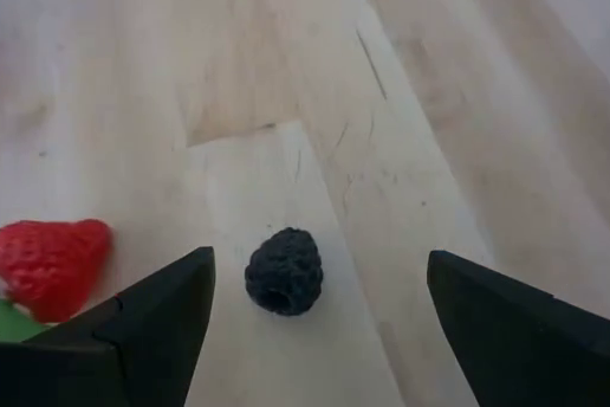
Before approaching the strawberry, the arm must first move 77 mm left and 5 mm up.
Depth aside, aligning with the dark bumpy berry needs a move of 12 mm left and 1 mm down.
